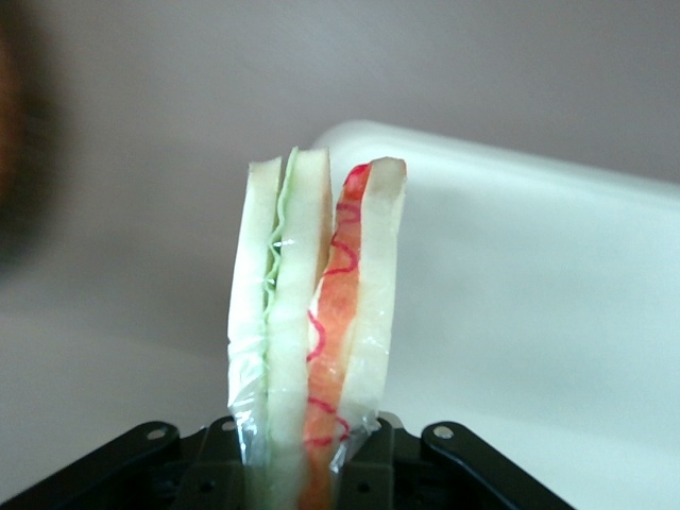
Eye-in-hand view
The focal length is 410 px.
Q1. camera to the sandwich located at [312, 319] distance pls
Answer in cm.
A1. 11.2 centimeters

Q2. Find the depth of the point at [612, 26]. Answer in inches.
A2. 8.2 inches

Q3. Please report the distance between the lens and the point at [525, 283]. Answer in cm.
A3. 25.3 centimeters

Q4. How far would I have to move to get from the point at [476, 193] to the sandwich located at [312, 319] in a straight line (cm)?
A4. 16.2 centimeters

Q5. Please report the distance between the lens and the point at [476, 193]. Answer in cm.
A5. 23.8 centimeters

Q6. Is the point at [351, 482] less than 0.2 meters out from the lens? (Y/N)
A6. Y

